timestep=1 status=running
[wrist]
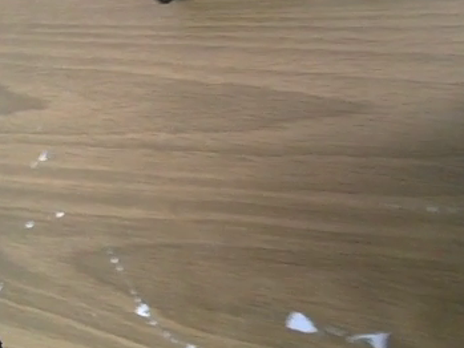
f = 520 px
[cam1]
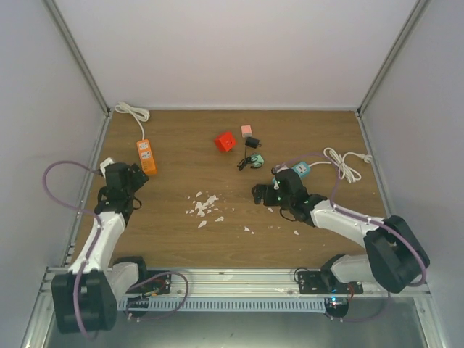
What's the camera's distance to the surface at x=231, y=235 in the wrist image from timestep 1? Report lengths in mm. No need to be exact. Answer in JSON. {"value_mm": 178}
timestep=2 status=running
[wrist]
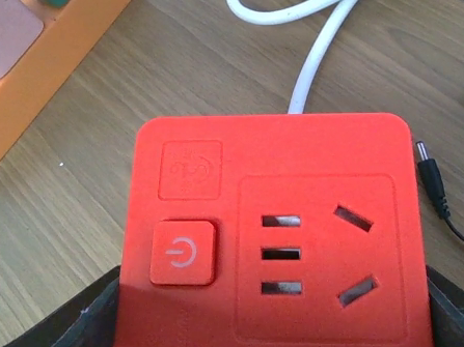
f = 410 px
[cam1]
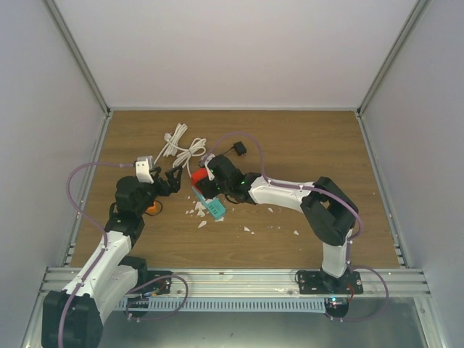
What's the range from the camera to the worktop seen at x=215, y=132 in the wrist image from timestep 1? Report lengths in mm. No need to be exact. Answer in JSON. {"value_mm": 192}
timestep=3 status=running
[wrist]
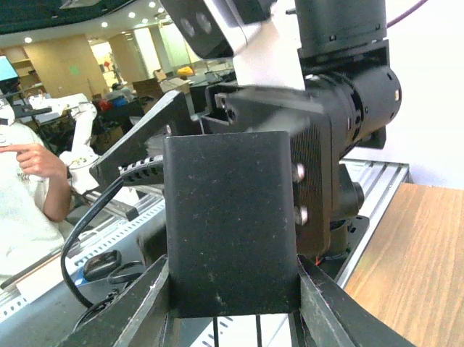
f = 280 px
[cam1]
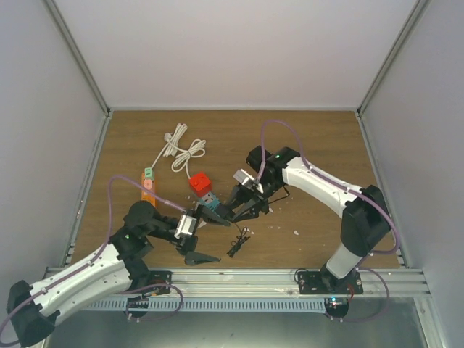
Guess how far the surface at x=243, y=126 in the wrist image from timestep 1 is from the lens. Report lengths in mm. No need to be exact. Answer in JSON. {"value_mm": 188}
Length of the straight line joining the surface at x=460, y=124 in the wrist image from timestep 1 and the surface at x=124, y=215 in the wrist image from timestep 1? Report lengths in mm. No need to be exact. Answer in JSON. {"value_mm": 122}
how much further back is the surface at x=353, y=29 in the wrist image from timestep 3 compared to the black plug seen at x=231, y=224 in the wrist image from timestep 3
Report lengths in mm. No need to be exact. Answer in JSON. {"value_mm": 95}
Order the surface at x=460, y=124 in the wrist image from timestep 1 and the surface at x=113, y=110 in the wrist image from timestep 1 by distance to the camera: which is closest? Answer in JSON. {"value": "surface at x=460, y=124 in the wrist image from timestep 1"}
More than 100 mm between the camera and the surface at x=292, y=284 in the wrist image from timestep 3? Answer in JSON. {"value": false}
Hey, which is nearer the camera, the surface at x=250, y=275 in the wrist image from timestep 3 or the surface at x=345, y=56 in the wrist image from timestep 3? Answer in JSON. {"value": "surface at x=250, y=275 in the wrist image from timestep 3"}
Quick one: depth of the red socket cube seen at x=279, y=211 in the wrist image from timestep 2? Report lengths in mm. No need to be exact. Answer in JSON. {"value_mm": 80}
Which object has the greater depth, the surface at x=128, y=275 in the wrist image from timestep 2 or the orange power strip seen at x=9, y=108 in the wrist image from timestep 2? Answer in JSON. {"value": "orange power strip seen at x=9, y=108 in the wrist image from timestep 2"}
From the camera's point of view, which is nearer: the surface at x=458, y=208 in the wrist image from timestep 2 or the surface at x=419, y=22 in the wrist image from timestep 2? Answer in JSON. {"value": "surface at x=458, y=208 in the wrist image from timestep 2"}
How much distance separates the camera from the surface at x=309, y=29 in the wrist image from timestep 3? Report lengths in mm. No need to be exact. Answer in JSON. {"value_mm": 180}
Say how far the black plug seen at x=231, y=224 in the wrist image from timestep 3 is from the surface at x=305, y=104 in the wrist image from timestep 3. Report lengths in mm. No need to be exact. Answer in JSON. {"value_mm": 62}
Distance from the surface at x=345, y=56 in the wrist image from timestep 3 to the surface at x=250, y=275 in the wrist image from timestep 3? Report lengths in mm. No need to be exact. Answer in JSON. {"value_mm": 165}
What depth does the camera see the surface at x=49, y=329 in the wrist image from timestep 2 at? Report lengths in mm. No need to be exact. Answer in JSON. {"value_mm": 75}
